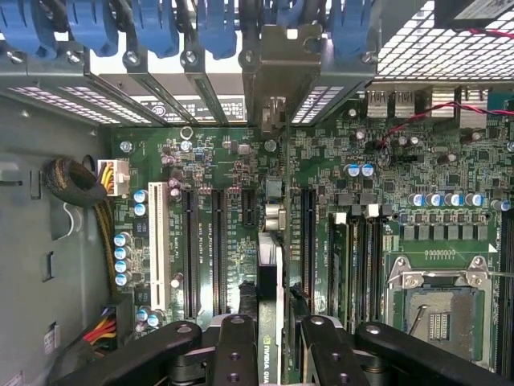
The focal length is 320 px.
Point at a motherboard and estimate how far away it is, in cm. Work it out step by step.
Location: (384, 233)
Edges: (116, 256), (501, 232)
Apparent size = sqrt((501 - 116)^2 + (256 - 232)^2) = 386 px
True size ≈ 27.0 cm
Distance from the camera = focal length * true size / apparent size = 320 * 27.0 / 386 = 22.4 cm
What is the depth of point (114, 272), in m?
0.22
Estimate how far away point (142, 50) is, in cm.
10.8
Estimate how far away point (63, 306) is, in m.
0.17
